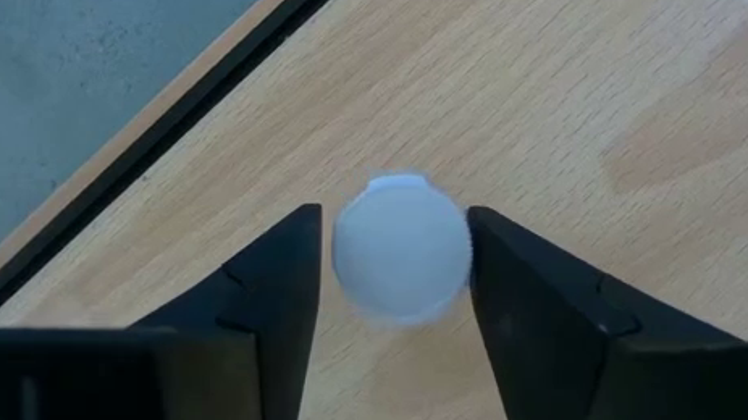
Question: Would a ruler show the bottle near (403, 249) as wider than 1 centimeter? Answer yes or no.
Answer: yes

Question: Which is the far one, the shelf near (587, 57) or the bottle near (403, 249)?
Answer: The shelf is the farther one.

